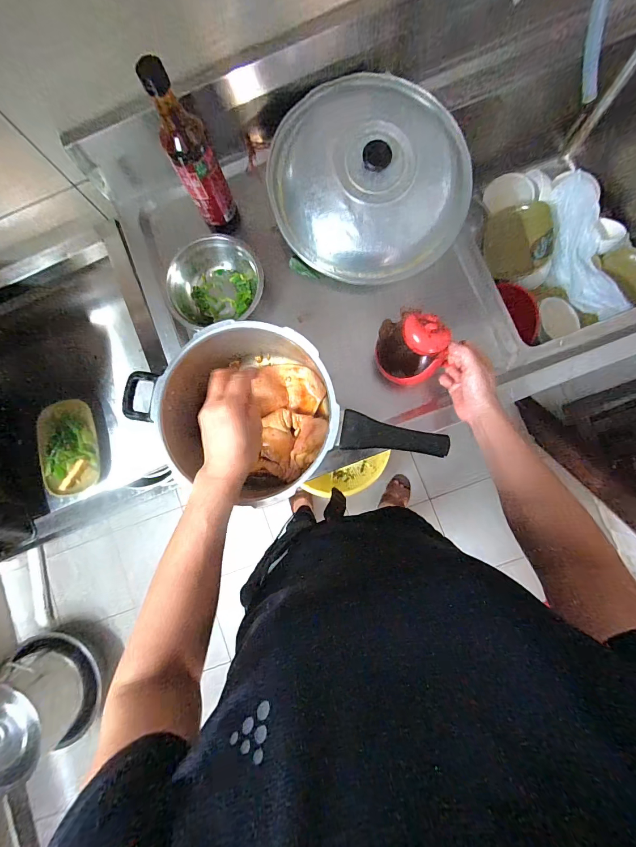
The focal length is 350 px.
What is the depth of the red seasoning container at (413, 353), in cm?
50.9
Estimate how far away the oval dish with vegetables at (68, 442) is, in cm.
73.9
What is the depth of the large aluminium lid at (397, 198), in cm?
57.0
